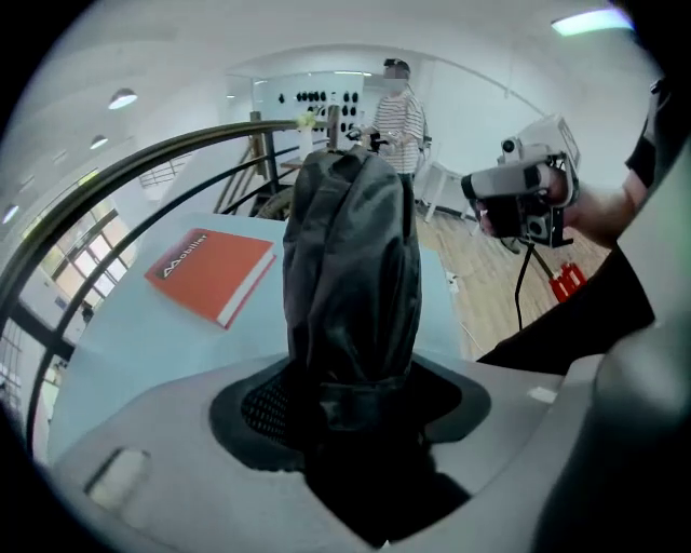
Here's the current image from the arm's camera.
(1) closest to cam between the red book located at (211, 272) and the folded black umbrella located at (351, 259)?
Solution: Pretty sure it's the folded black umbrella.
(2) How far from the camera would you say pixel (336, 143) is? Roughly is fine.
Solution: 212 cm from the camera.
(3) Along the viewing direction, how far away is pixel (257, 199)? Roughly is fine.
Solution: It's about 269 cm away.
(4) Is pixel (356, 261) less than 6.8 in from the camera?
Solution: yes
